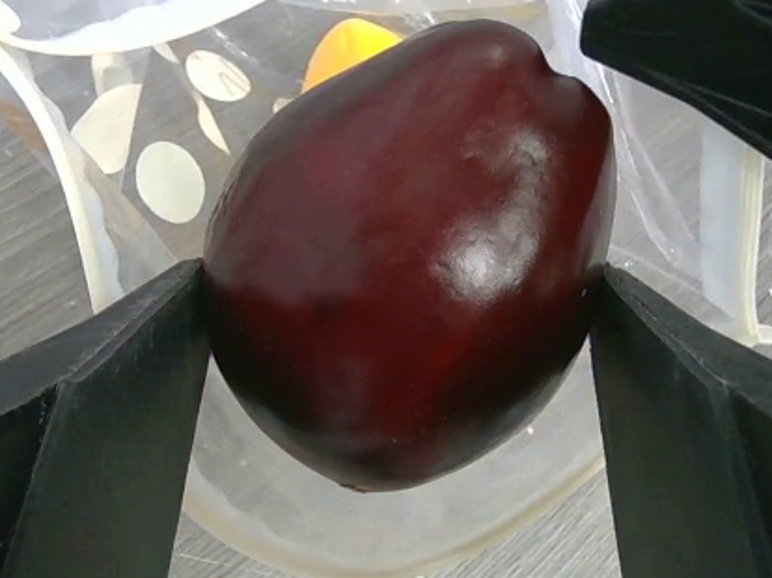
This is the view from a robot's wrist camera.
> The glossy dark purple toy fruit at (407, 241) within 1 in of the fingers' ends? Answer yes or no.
no
